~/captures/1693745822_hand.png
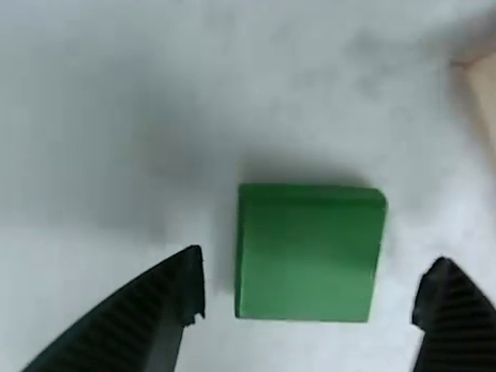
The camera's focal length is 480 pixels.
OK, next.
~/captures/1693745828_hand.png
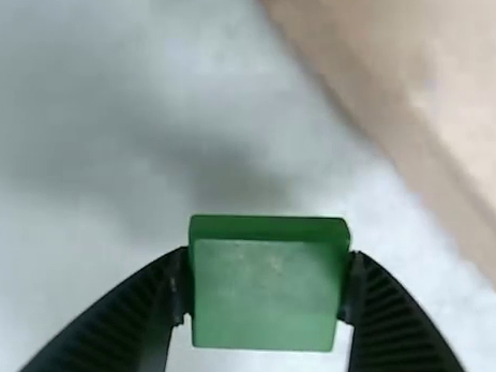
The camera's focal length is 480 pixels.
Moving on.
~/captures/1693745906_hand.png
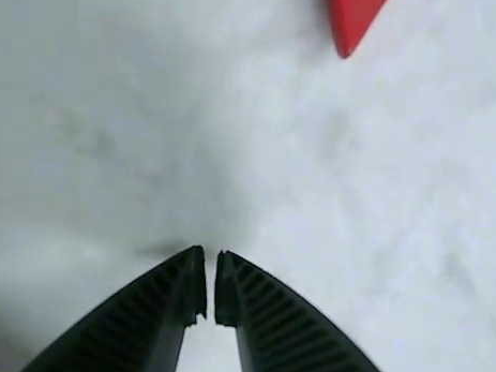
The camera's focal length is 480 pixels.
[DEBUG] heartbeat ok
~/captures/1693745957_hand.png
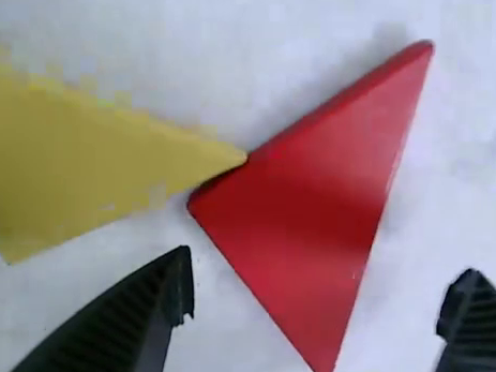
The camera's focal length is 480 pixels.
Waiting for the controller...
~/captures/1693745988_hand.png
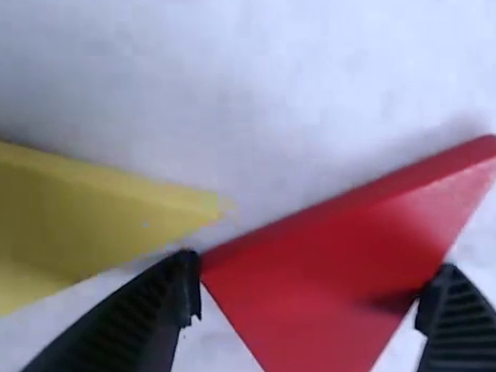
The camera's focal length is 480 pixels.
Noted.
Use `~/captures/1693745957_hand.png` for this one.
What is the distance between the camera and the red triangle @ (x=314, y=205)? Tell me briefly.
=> Somewhere near 11.8 centimetres.
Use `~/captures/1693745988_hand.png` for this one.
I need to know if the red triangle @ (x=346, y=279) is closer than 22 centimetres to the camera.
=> yes
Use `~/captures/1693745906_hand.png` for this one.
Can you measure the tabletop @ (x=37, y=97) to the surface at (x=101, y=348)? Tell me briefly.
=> It's about 5.7 centimetres.
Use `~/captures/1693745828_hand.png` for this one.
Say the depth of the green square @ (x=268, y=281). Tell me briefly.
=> Roughly 11.7 centimetres from the viewpoint.
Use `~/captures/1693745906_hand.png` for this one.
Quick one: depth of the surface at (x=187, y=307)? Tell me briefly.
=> It's roughly 11.2 centimetres from the lens.
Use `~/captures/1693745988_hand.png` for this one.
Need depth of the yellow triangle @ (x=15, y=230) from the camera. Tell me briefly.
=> That's 11.1 centimetres.
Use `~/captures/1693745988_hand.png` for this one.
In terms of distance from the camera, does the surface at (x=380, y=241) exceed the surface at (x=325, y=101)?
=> yes
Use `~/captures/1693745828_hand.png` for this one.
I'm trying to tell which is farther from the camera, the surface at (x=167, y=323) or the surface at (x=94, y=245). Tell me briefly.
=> the surface at (x=94, y=245)
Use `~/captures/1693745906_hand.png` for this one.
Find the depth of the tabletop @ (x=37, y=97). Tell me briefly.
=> Estimated at 10.7 centimetres.
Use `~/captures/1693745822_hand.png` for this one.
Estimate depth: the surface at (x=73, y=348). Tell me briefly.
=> Maybe 8.7 centimetres.
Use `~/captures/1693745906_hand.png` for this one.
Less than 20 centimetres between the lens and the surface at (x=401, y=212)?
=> yes
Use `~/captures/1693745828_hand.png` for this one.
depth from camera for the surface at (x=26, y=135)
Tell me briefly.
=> Estimated at 12.3 centimetres.
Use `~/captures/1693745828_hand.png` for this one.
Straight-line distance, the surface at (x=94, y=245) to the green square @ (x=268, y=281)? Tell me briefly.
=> That's roughly 5.6 centimetres.
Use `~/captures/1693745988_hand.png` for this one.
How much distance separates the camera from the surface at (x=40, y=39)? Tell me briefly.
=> The depth is 8.9 centimetres.
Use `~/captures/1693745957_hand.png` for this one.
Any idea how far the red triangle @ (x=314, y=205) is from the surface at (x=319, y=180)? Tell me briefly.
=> Close to 0.6 centimetres.
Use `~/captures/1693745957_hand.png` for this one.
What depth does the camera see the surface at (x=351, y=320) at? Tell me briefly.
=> Roughly 14.1 centimetres from the viewpoint.
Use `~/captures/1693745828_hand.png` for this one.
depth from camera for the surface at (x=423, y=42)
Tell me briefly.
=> About 11.1 centimetres.
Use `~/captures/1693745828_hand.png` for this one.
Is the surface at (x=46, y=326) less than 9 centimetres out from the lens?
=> no
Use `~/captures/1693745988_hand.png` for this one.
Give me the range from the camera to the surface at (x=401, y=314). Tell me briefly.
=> Roughly 13.7 centimetres from the viewpoint.
